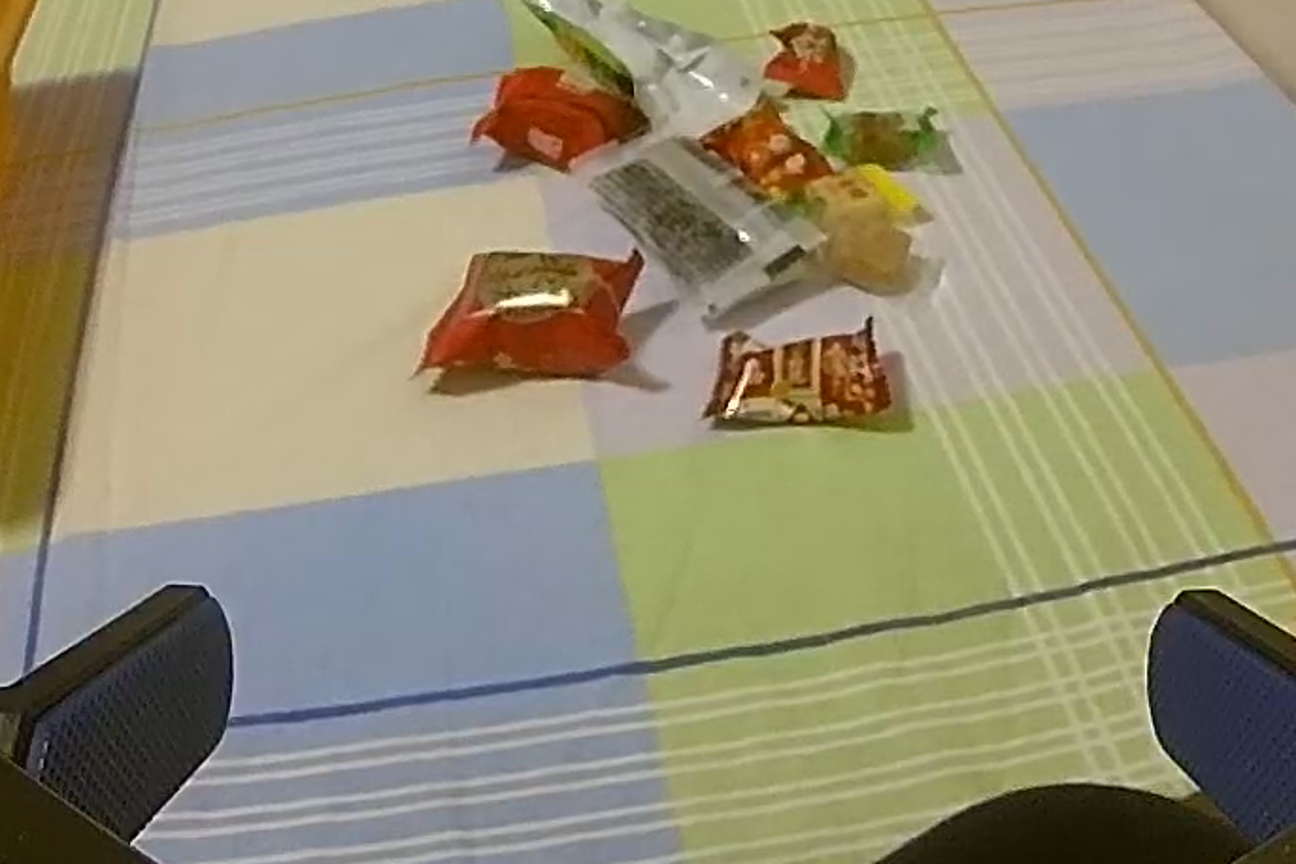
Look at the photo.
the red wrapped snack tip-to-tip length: 0.059 m
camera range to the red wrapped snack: 0.426 m
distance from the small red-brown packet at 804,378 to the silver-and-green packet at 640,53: 0.181 m
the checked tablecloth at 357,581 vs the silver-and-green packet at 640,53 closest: The checked tablecloth
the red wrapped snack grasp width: 0.039 m
